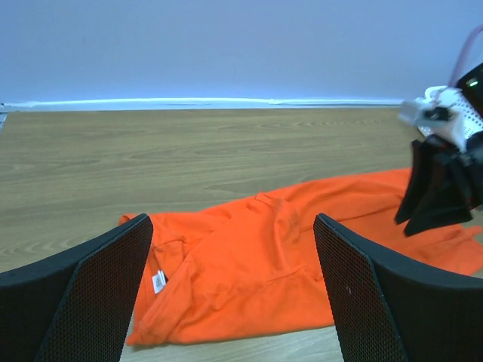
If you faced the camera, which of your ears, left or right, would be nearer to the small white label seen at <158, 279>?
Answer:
right
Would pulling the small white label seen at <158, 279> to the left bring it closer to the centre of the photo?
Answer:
no
